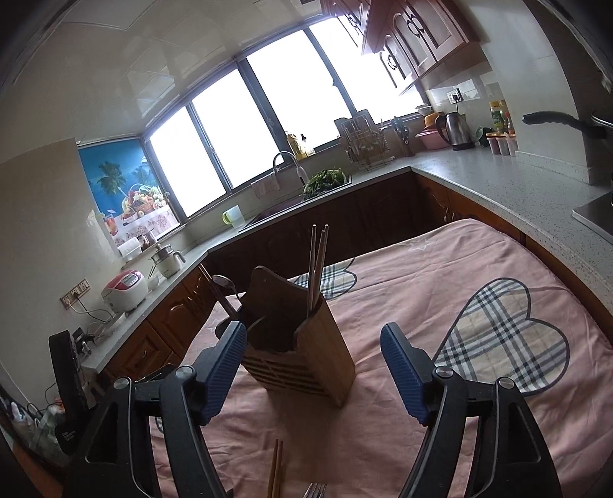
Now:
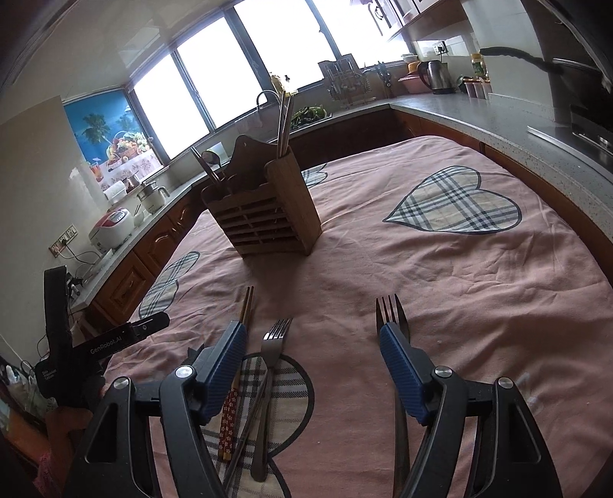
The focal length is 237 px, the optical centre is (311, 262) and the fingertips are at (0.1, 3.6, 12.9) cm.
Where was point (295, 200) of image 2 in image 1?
[329, 358]
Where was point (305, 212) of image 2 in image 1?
[339, 366]
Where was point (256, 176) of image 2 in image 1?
[280, 324]
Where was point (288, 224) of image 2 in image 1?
[320, 387]
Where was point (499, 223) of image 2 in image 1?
[548, 373]
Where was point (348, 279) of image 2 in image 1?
[386, 451]
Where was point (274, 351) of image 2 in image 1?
out of view
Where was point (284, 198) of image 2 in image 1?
[316, 364]
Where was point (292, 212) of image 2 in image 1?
[325, 374]
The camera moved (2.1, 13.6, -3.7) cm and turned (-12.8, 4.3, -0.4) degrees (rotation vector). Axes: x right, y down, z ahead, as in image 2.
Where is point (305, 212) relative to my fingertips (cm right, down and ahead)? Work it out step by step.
In image 1: (339, 366)
Lens distortion: too large to triangulate
Estimated depth ≈ 32.6 cm
Right of the camera ≈ -0.8 cm
Down from the camera ≈ -7.1 cm
Offset = (right, down, depth) − fingertips = (-0.8, -7.1, 32.6) − (0.1, 3.6, 12.9) = (-0.9, -10.7, 19.7) cm
Between the fingers? no
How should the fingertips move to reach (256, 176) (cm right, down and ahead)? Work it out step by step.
In image 1: (280, 324)
Lens distortion: too large to triangulate
Estimated depth ≈ 32.2 cm
Right of the camera ≈ -8.0 cm
Down from the camera ≈ -12.6 cm
Offset = (right, down, depth) − fingertips = (-8.0, -12.6, 32.2) − (0.1, 3.6, 12.9) = (-8.1, -16.2, 19.3) cm
Between the fingers? no
